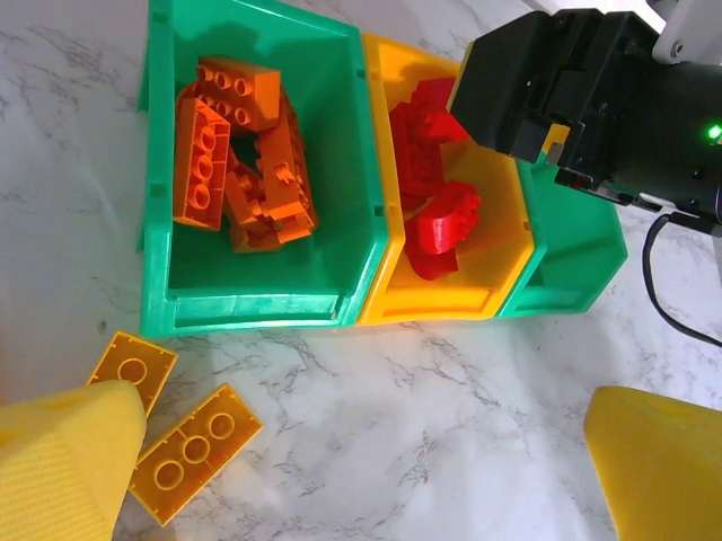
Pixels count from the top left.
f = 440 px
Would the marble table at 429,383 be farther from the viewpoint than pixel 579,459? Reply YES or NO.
NO.

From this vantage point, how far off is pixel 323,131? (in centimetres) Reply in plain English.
Pixel 323,131 appears at a camera distance of 29.3 centimetres.

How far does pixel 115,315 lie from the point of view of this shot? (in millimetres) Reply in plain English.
The distance between the lens and pixel 115,315 is 236 millimetres.

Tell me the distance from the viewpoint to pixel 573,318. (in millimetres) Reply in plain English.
The distance from the camera to pixel 573,318 is 434 millimetres.

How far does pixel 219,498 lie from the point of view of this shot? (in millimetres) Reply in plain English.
Pixel 219,498 is at a depth of 238 millimetres.

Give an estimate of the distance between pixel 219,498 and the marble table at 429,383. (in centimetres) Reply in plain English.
distance from pixel 219,498 to the marble table at 429,383 is roughly 16.1 centimetres

